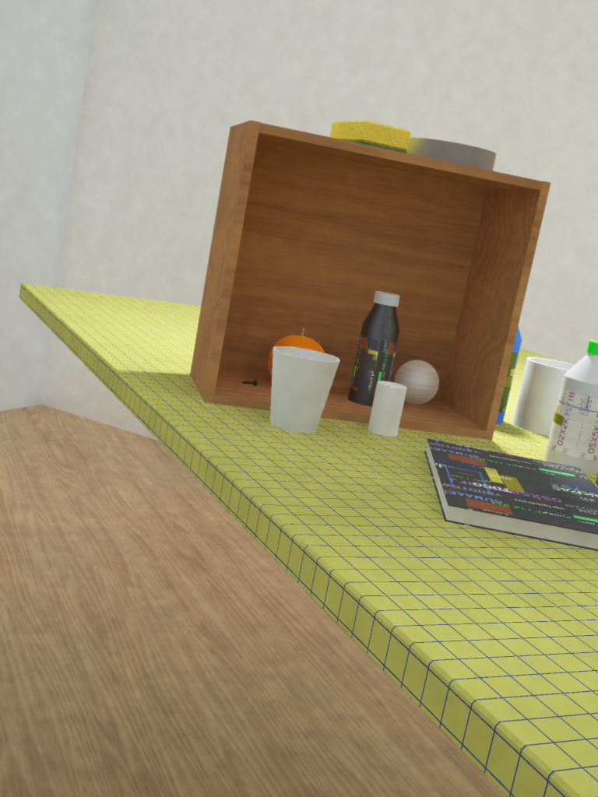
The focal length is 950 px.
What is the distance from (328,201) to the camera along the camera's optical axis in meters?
1.181

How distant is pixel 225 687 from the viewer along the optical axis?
2.225m

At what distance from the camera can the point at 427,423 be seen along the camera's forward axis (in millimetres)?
1113

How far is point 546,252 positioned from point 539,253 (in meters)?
0.023

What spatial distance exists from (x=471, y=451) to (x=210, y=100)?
10.899 feet

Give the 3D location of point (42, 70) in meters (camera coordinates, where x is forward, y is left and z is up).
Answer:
(3.983, 1.077, 1.377)

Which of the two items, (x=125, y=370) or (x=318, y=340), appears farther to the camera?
(x=318, y=340)

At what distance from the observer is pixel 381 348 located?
1.134 metres

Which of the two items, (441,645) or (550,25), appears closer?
(441,645)

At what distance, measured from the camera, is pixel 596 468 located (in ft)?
3.464

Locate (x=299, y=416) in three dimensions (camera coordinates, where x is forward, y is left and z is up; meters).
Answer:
(0.984, 0.000, -0.018)

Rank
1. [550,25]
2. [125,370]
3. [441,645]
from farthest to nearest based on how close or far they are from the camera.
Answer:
[550,25] > [125,370] > [441,645]

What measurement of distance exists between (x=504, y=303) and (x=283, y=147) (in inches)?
12.89

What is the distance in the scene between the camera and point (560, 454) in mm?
1058

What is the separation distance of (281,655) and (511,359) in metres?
1.435

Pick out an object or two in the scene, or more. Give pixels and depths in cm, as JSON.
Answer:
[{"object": "cup", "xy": [300, 387], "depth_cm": 97.4}]

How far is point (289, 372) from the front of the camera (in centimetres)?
97.3

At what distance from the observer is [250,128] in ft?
3.255
